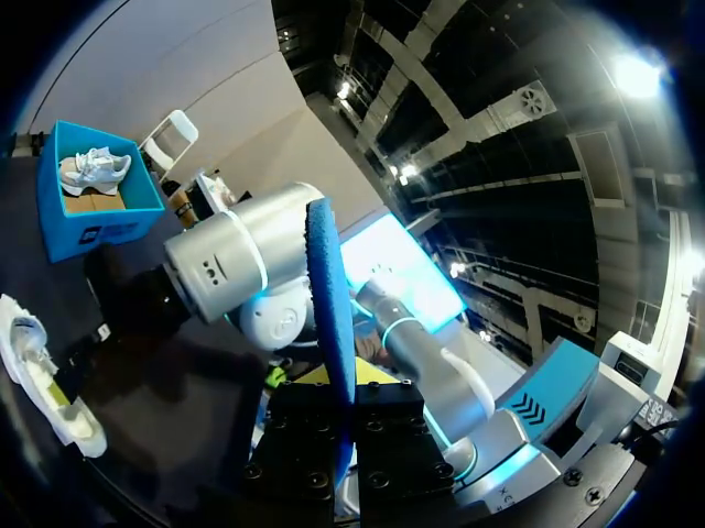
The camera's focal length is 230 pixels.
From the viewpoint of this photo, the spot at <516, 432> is 12.4 inches away.
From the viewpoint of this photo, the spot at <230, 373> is 23.9 inches away.
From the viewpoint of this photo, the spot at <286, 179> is 85.5 inches away.
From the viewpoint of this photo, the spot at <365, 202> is 87.1 inches away.
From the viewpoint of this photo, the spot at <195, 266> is 6.5 inches away.
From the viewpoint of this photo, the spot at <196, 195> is 57.1 inches away.
